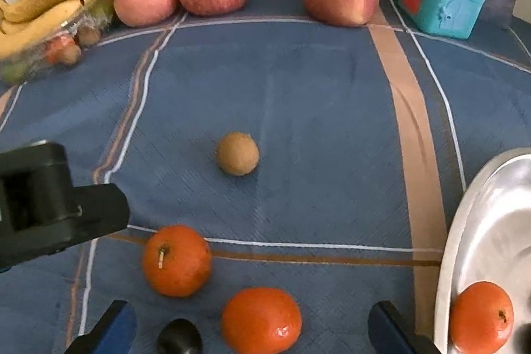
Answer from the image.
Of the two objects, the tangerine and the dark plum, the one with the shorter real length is the dark plum.
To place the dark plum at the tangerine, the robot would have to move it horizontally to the right in the image.
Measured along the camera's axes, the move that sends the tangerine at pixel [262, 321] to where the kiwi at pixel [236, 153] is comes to 0.013 metres to the left, 0.083 metres up and 0.046 metres forward.
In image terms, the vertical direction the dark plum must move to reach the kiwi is up.
